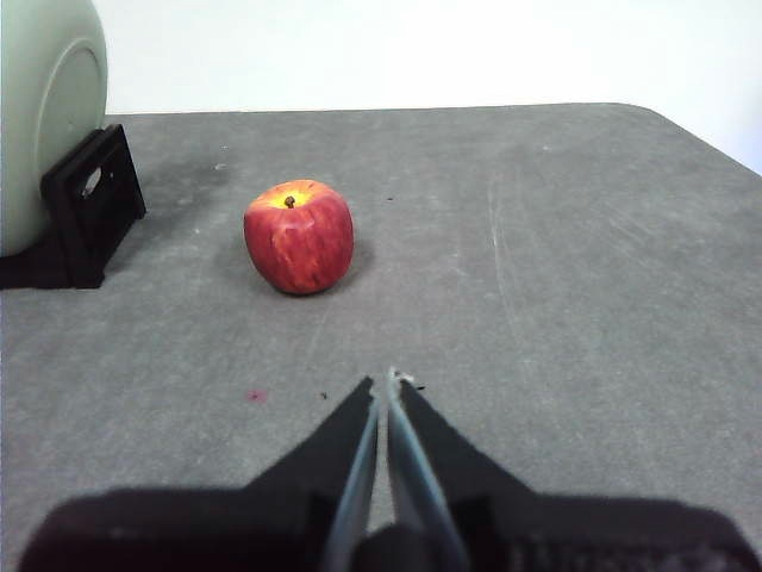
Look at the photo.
Distance the end effector must still advance to draw level with the apple? Roughly is fine. Tell me briefly.
206 millimetres ahead.
Distance the end effector must still advance to draw level with the green plate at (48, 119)? Roughly is fine. Tell me briefly.
225 millimetres ahead.
The apple is to the right of the end effector, true?
no
Sideways move to line up with the green plate, please. Roughly is fine. Tell me briefly.
My estimate is 207 millimetres left.
